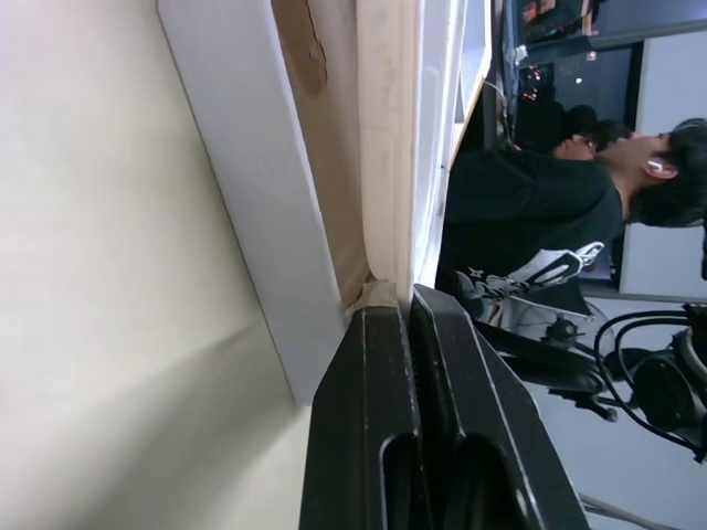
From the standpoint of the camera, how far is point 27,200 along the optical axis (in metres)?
0.066

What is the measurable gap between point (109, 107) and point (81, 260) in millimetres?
27

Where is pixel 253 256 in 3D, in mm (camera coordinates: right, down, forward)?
(-22, -2, 98)

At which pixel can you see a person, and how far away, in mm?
[530,211], 918 mm

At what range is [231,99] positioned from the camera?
79 millimetres

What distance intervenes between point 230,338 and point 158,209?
0.034 metres

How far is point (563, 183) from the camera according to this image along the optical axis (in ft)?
3.006

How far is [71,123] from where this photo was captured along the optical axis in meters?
0.071

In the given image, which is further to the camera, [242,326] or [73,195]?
[242,326]

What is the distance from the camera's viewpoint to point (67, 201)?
0.071 meters

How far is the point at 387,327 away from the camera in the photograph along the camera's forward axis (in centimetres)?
7.4

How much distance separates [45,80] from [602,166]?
1082mm

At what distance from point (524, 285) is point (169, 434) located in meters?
0.974

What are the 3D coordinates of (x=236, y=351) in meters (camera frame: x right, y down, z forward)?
(-0.028, 0.020, 0.103)

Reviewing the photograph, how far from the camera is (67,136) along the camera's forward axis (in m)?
0.070

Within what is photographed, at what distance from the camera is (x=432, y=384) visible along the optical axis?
0.066m

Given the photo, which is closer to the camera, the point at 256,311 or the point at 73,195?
the point at 73,195

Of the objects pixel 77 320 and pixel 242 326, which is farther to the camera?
pixel 242 326
